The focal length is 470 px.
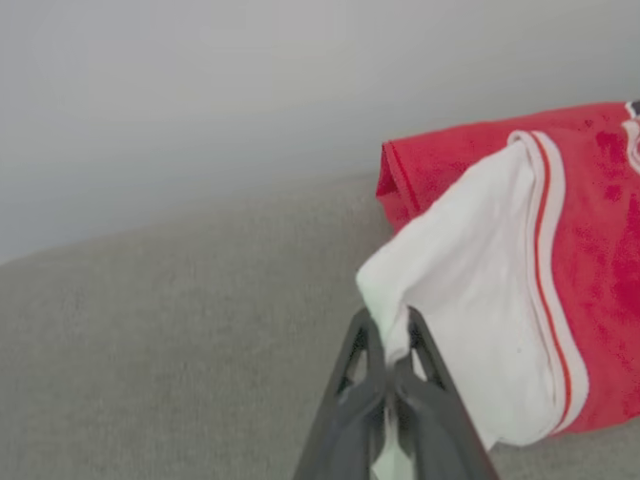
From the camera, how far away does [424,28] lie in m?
0.321

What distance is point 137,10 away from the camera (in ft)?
1.006

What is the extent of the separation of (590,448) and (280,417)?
0.470ft

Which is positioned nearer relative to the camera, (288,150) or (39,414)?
(39,414)

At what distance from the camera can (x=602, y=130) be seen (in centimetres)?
22.9

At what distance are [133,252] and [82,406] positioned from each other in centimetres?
9.1

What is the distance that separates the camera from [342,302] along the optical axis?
254mm

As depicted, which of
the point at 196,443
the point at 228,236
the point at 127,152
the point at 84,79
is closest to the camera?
the point at 196,443

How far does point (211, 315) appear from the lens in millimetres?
266

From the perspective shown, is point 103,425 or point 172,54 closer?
point 103,425

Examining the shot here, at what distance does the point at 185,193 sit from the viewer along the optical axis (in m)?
0.461

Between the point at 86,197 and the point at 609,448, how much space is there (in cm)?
45.0

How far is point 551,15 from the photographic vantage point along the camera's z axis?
0.313 m

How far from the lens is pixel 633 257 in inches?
8.04

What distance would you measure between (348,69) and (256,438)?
25.8 cm

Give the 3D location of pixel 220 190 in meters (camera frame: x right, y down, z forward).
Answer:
(-0.091, -0.046, 0.458)

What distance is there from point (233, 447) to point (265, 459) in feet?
0.057

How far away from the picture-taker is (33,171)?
1.410 feet

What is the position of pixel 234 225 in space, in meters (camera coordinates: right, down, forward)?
(-0.051, -0.008, 0.296)

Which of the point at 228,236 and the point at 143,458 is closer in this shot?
the point at 143,458

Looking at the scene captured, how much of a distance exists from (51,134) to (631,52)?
1.511ft

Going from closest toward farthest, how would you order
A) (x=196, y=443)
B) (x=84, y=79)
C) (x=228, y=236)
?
(x=196, y=443) < (x=228, y=236) < (x=84, y=79)

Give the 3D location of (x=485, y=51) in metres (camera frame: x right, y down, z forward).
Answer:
(0.122, -0.141, 0.337)
